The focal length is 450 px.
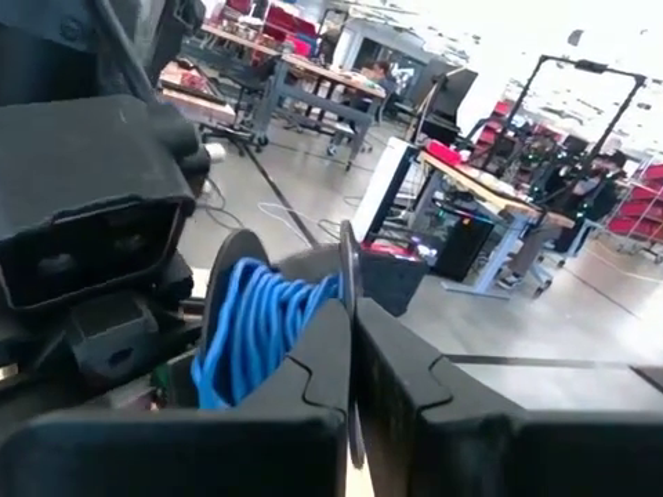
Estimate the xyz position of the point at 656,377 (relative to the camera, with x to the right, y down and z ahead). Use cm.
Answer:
(205.3, 81.7, 294.2)

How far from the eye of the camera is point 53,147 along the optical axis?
4.67 inches

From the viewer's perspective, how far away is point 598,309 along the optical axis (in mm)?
3654

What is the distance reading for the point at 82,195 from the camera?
0.112 metres

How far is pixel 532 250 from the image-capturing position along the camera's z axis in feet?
11.176

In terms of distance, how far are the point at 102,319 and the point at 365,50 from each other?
5.002 meters

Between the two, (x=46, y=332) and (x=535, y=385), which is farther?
(x=535, y=385)

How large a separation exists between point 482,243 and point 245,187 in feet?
5.695

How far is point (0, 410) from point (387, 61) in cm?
504.3

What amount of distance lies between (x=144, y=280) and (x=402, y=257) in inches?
86.65

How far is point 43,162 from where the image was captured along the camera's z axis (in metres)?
0.115

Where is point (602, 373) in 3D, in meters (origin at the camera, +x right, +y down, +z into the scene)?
(1.604, 0.741, 2.738)

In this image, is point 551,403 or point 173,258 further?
point 551,403

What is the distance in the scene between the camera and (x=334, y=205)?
11.313ft

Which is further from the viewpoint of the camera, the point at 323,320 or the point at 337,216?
the point at 337,216

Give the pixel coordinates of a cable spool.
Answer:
(350, 298)

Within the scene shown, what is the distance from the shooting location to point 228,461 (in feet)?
0.111

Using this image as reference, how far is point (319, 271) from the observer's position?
15.7 centimetres
